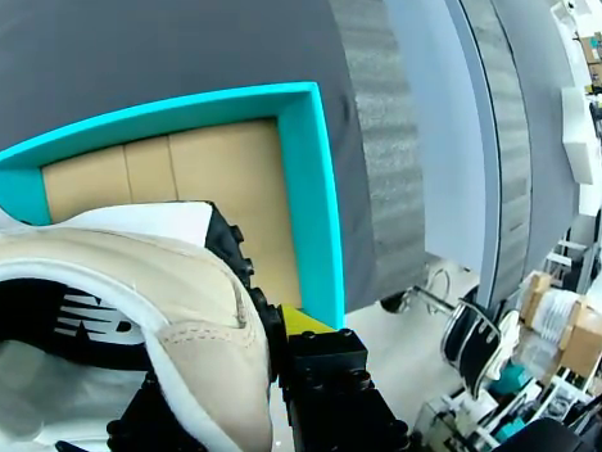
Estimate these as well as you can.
The distance between the lens and the spot at <222, 17> is 291mm.
Measured in 3D, the distance from the box seen at <312, 209> to the spot at <206, 18> is 308mm.
The distance from the spot at <313, 286> to the spot at <370, 239> is 147mm.
The depth of the box seen at <312, 209> is 290mm.
The distance between the lens and the spot at <313, 286> is 337mm.
From the viewpoint of this photo, the spot at <241, 41> is 309mm away.
